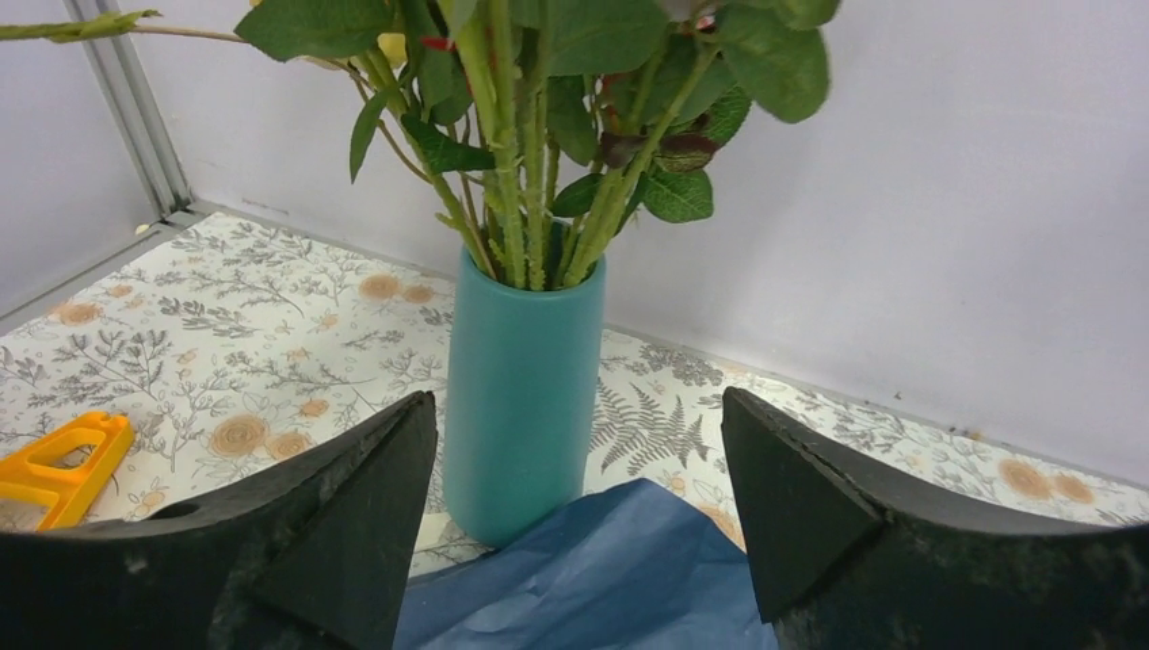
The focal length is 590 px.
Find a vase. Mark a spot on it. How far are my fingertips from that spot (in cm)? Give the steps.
Where the fingertips would meet: pixel (576, 404), depth ≈ 14.9 cm
Vase: pixel (525, 332), depth ≈ 27.5 cm
Ahead = object depth - fingertip depth = 27.5 - 14.9 = 12.6 cm
Right of the fingertips ≈ -2.5 cm
Down from the fingertips ≈ -1.8 cm
Straight-line distance = √(ahead² + right² + down²) = √(12.6² + (-2.5)² + (-1.8)²) = 13.0 cm
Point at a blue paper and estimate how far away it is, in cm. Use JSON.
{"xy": [623, 576], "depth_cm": 29.4}
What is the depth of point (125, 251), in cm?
62.1
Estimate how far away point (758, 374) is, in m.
0.56
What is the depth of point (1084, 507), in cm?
47.7
